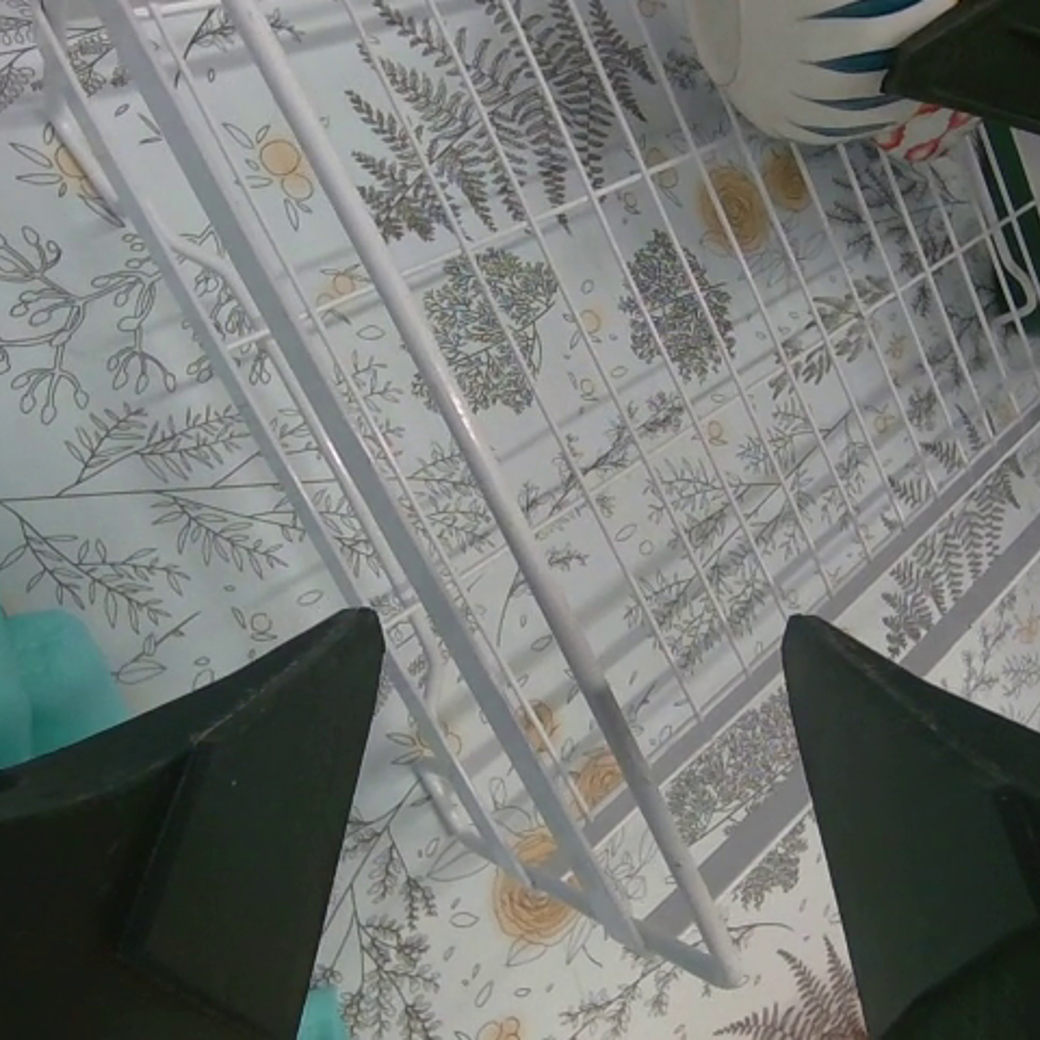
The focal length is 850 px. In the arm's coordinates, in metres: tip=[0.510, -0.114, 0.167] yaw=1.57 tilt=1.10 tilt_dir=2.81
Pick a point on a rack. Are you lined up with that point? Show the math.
Rack: at (861, 438)
Where the gripper would land if lowered straight down: (571, 630)
Gap right in the image ≈ 0.247 m
Gap up in the image ≈ 0.093 m
Image right, in the arm's axes = (cos(yaw), sin(yaw)) = (cos(1.57), sin(1.57)) = (0.001, 1.000)
Image up, in the arm's axes = (-sin(yaw), cos(yaw)) = (-1.000, 0.001)
Move = gap right × image right + gap up × image up = 0.247 × (0.001, 1.000) + 0.093 × (-1.000, 0.001) = (-0.093, 0.247) m
Target = tip + move = (0.510, -0.114) + (-0.093, 0.247) = (0.417, 0.133) m
Distance to move = √((-0.093)² + 0.247²) = 0.264 m
Lined up (within 0.02 m)? 0.264 ≥ 0.02, so no
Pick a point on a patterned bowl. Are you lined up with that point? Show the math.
Patterned bowl: at (800, 66)
Where the gripper would land if lowered straight down: (571, 630)
Gap right in the image ≈ 0.094 m
Gap up in the image ≈ 0.163 m
Image right, in the arm's axes = (cos(yaw), sin(yaw)) = (cos(1.57), sin(1.57)) = (0.001, 1.000)
Image up, in the arm's axes = (-sin(yaw), cos(yaw)) = (-1.000, 0.001)
Move = gap right × image right + gap up × image up = 0.094 × (0.001, 1.000) + 0.163 × (-1.000, 0.001) = (-0.163, 0.094) m
Target = tip + move = (0.510, -0.114) + (-0.163, 0.094) = (0.347, -0.020) m
Distance to move = √((-0.163)² + 0.094²) = 0.188 m
Lined up (within 0.02 m)? 0.188 ≥ 0.02, so no
